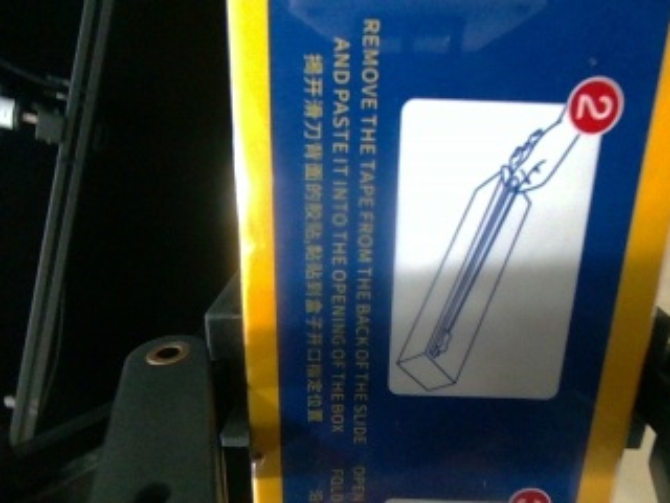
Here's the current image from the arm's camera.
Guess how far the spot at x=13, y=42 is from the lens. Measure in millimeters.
670
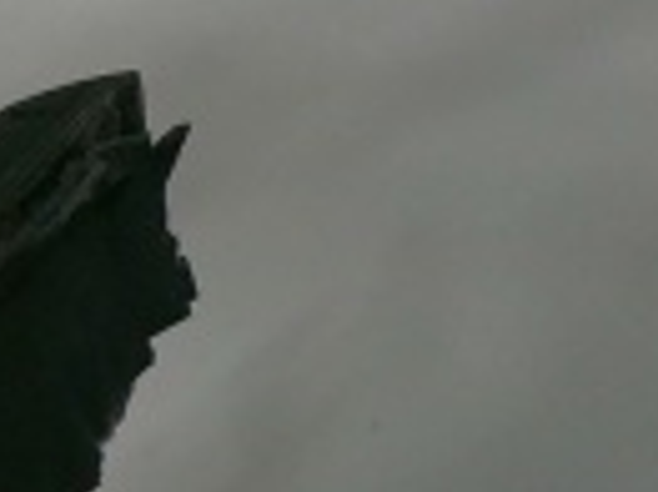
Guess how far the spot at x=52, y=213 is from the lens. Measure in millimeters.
85
